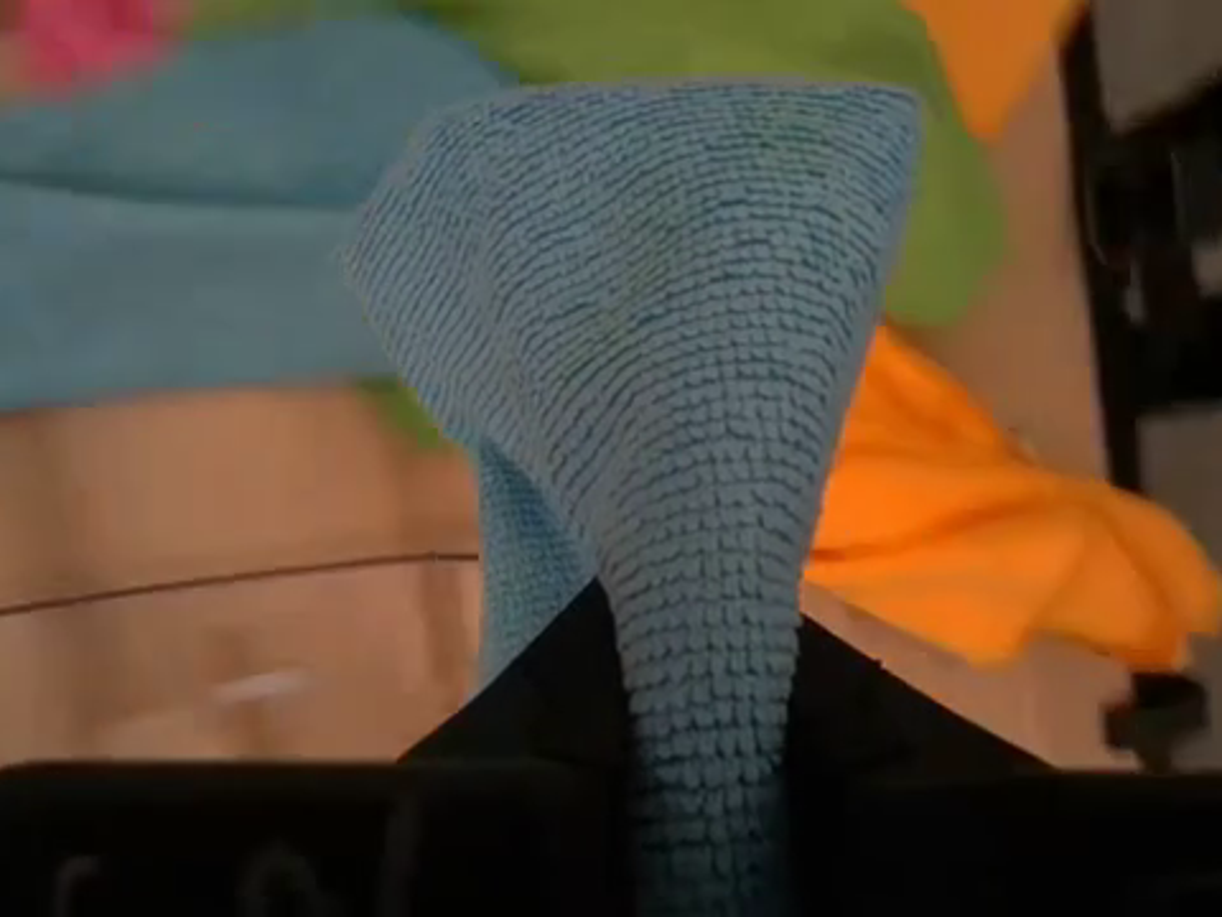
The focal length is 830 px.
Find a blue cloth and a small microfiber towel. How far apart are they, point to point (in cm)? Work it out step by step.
Blue cloth: pixel (105, 266), depth ~ 27.0 cm
Small microfiber towel: pixel (983, 548), depth ~ 34.4 cm
Offset across the image ~ 33.8 cm
Depth offset = 34.4 - 27.0 = 7.4 cm
Distance = sqrt(offset across the image**2 + depth offset**2) = sqrt(33.8**2 + 7.4**2) = 34.6 cm
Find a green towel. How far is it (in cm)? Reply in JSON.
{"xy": [563, 39], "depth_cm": 29.1}
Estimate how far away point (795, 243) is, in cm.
9.3
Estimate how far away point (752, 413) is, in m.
0.085
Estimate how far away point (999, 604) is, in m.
0.350
